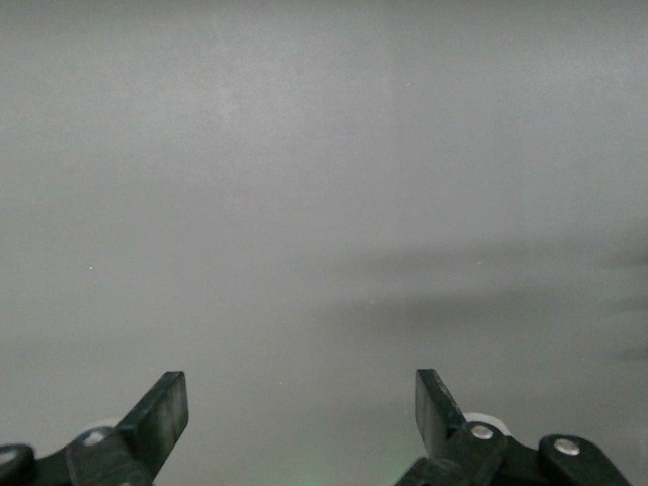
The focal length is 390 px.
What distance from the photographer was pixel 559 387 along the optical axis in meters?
0.58

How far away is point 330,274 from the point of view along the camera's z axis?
552 millimetres

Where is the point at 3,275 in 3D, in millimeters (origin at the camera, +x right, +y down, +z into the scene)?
(-463, 41, 556)

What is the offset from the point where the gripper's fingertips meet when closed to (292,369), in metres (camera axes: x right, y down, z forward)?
(-0.042, 0.119, 0.419)

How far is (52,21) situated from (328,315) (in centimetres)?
51.8

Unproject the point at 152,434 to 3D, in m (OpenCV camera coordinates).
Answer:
(-0.055, 0.059, 0.122)

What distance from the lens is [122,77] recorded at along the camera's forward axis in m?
0.50

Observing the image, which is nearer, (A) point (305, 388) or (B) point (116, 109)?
(B) point (116, 109)

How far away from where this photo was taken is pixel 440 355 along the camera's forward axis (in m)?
0.58

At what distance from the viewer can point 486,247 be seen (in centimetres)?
54.1

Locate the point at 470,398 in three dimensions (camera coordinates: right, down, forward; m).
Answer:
(0.216, 0.228, 0.589)

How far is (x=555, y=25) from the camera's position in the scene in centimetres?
48.1

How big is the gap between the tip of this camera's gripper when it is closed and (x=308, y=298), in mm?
395

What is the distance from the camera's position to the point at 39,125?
0.51 m

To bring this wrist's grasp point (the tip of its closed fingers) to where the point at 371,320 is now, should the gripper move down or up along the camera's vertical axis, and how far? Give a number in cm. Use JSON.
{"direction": "down", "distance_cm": 4.3}

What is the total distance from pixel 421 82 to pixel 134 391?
604 mm

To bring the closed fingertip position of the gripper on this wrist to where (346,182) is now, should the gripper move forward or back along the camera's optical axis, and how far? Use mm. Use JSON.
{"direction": "forward", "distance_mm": 360}

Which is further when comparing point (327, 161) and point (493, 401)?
point (493, 401)

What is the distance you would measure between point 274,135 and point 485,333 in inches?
16.04

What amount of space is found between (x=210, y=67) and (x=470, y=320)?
49.2 centimetres

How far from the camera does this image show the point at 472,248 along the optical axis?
0.54 meters

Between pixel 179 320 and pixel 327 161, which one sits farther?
pixel 179 320

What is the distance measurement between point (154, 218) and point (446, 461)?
0.53 m

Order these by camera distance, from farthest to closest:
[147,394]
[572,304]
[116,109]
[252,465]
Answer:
[252,465]
[572,304]
[116,109]
[147,394]

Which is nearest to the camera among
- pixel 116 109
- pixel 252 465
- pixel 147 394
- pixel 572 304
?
pixel 147 394

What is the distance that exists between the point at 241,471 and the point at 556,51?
75.0 cm

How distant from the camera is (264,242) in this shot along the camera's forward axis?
1.780ft
